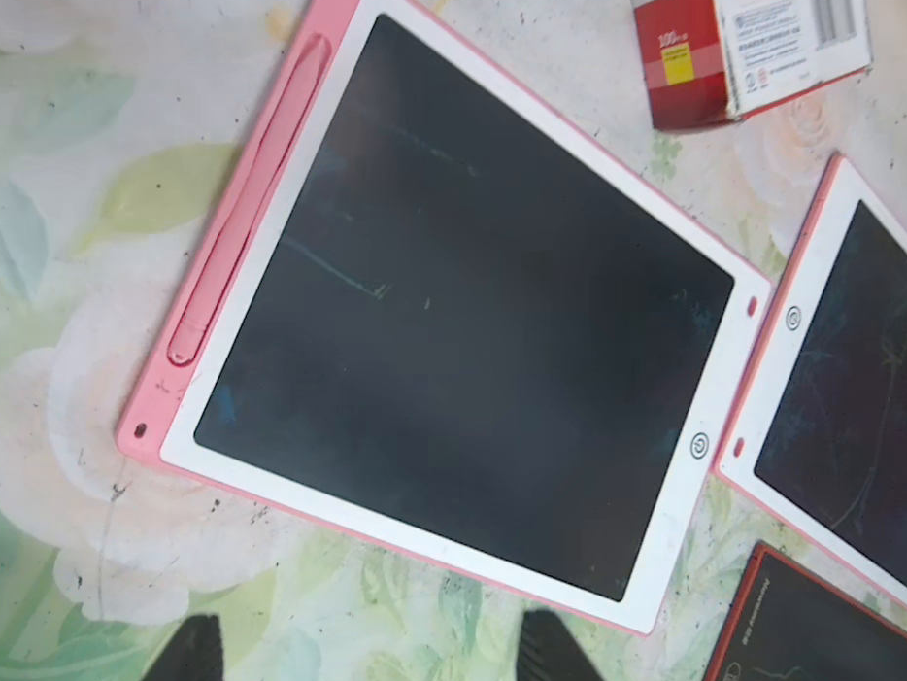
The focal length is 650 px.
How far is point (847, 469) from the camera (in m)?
0.397
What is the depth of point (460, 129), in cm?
27.1
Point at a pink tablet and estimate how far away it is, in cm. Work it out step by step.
Location: (461, 306)
Edge pixels: (376, 543), (565, 120)
Size in pixels = √((565 − 376)² + (543 − 120)²) = 463 px
Physical size ≈ 19.1 cm
Depth = focal length × physical size / size in pixels = 650 × 19.1 / 463 = 26.8 cm
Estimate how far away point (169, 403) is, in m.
0.233
